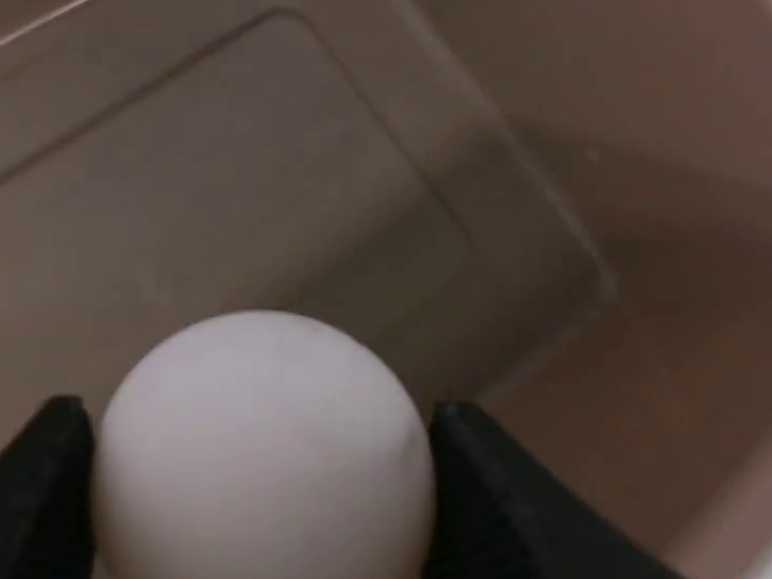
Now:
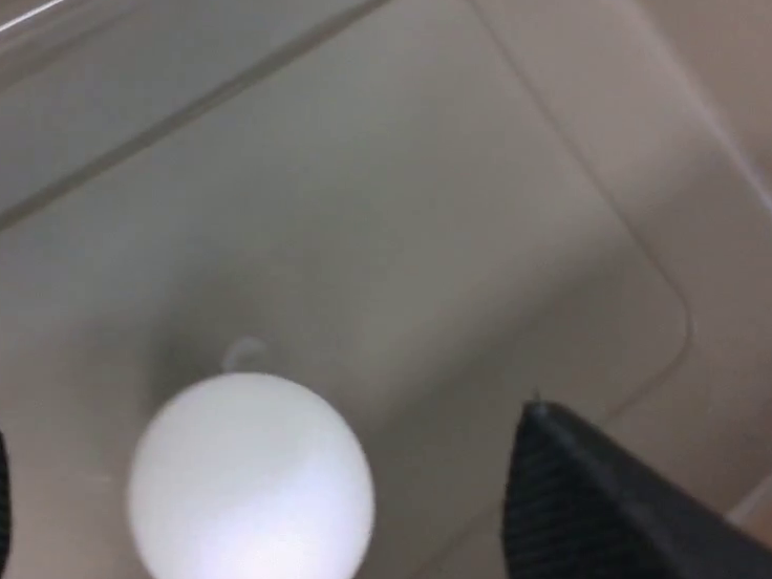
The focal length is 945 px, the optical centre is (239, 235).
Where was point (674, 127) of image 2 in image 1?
[461, 114]
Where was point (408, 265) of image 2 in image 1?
[272, 213]
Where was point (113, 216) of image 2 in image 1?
[64, 182]
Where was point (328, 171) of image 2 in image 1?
[215, 149]
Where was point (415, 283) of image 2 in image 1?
[277, 225]
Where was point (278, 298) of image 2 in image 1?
[180, 236]
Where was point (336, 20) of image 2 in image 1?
[219, 43]
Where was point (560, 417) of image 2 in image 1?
on the gripper
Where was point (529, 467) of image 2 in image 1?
on the gripper
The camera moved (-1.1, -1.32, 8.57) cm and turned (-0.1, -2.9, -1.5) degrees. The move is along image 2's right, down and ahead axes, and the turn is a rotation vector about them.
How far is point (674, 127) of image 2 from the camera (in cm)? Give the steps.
Match in image 1: (461, 114)
Lens distortion: small
Without the rotation = (461, 114) rotated by (0.1, 2.9, 1.5) degrees = (515, 117)
Parallax in x = 515 - 674 = -159 px
Pixels from centre = 515 - 239 = 276 px
Depth = (focal length * move right - pixels from centre * move ahead) / parallax = (945 * (-1.1) - 276 * 8.57) / (-159) = (-1039.5 - 2365.32) / (-159) = -3404.82 / (-159) = 21.4 cm
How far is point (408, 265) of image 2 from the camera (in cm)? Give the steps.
Match in image 1: (272, 213)
Lens distortion: small
Without the rotation = (272, 213) rotated by (0.1, 2.9, 1.5) degrees = (321, 213)
Parallax in x = 321 - 408 = -87 px
Pixels from centre = 321 - 239 = 82 px
Depth = (focal length * move right - pixels from centre * move ahead) / parallax = (945 * (-1.1) - 82 * 8.57) / (-87) = (-1039.5 - 702.74) / (-87) = -1742.24 / (-87) = 20.0 cm
